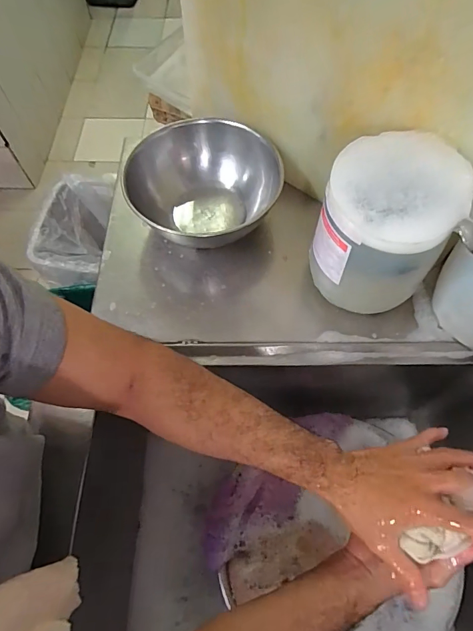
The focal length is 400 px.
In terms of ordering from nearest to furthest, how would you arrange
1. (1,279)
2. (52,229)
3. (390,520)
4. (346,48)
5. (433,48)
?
(1,279), (390,520), (433,48), (346,48), (52,229)

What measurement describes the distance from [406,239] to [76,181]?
3.195ft

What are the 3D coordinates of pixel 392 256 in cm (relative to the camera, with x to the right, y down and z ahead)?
(16.0, -6.0, 40.7)

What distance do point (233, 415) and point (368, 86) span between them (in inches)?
15.24

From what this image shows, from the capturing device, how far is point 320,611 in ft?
1.116

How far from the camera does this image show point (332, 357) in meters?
0.523

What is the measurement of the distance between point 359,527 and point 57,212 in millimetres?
1080

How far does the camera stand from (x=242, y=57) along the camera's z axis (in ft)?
1.815

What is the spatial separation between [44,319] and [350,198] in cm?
30.3

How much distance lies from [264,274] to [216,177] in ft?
0.610

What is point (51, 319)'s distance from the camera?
28.6 centimetres

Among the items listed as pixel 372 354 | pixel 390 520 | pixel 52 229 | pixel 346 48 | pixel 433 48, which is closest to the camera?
pixel 390 520

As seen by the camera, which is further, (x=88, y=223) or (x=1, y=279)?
(x=88, y=223)

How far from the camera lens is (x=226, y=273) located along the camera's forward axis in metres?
0.577

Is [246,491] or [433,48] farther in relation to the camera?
[246,491]

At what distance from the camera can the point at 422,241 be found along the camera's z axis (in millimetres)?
383

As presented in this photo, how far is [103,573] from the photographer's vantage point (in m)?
0.550

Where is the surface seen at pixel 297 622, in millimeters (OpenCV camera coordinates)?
(52, 259, 332)

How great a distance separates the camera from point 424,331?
0.531m

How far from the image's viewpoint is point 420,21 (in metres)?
0.379

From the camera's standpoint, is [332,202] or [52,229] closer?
[332,202]

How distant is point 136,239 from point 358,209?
0.346 meters

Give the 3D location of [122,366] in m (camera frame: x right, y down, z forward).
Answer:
(-0.096, 0.043, 0.337)
